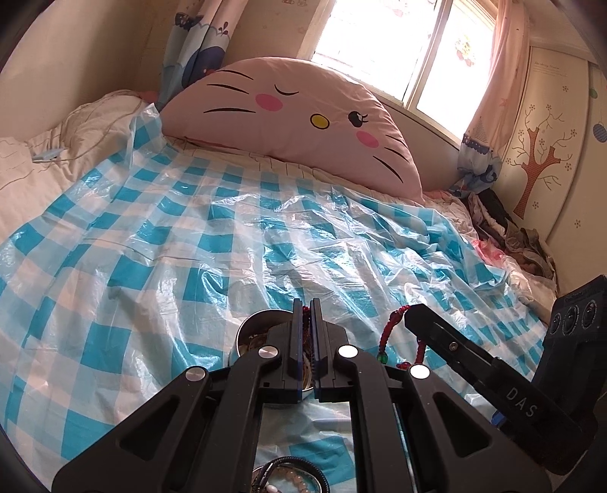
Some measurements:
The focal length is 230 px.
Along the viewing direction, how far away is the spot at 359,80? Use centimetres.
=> 106.5 centimetres.
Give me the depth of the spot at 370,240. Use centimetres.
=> 55.6 centimetres.
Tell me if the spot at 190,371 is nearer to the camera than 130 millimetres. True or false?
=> True.
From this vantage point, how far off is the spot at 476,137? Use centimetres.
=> 96.3 centimetres.
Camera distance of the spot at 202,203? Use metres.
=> 0.474 metres.
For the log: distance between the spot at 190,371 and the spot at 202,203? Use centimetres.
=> 46.8 centimetres.
